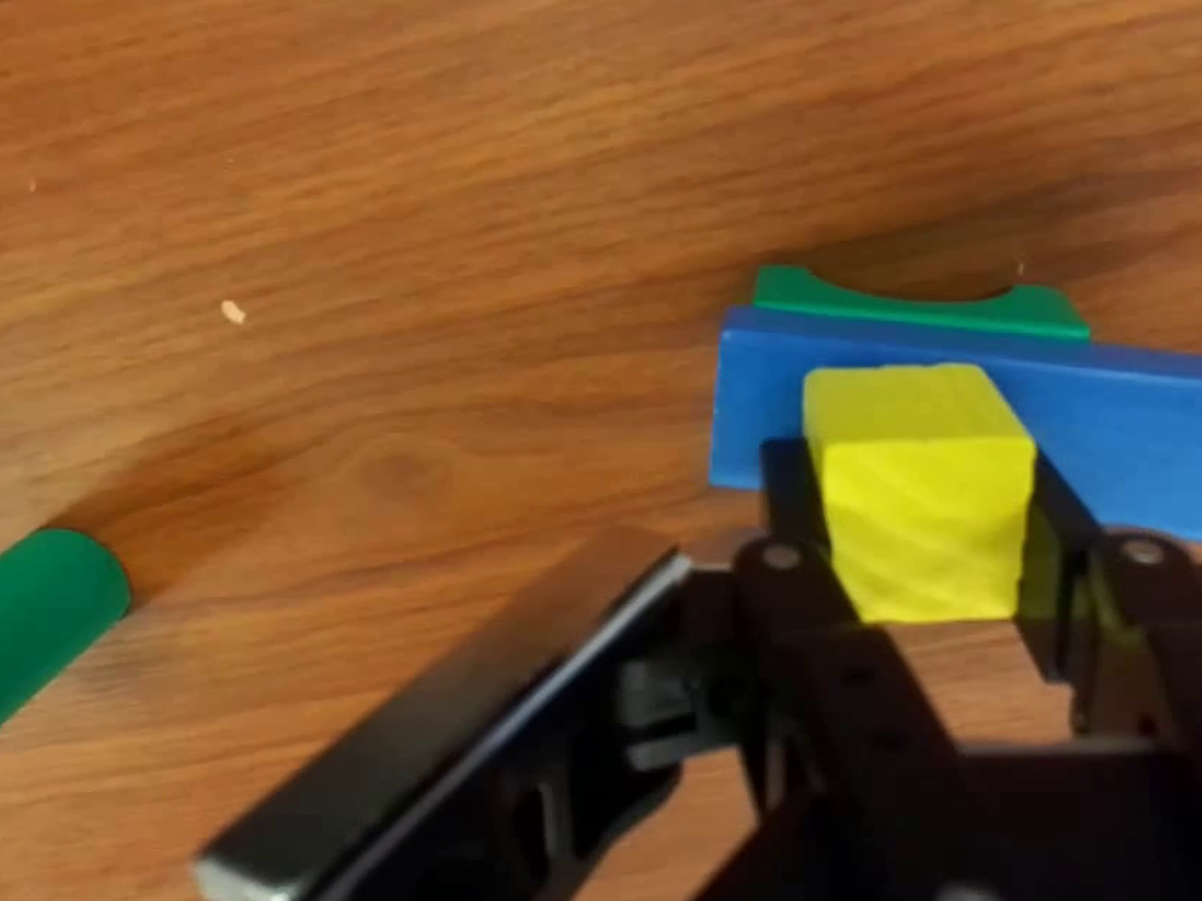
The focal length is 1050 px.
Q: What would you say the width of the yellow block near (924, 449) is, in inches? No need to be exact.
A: 1 inch
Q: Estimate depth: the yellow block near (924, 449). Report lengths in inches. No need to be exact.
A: 6 inches
